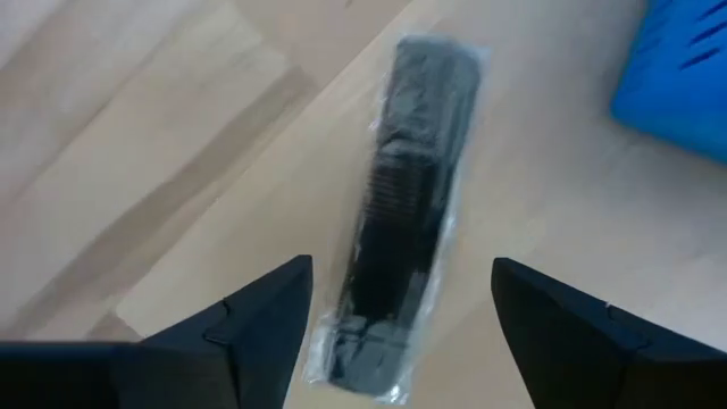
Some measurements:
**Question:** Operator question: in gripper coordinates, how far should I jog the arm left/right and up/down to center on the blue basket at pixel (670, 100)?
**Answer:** right 0.077 meters and up 0.049 meters

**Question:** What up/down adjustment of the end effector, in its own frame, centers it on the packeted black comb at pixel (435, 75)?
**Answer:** up 0.055 meters

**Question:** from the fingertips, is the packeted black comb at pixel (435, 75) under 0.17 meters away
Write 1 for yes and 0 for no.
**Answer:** 1

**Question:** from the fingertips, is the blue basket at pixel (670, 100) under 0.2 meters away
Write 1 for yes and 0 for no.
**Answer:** 1

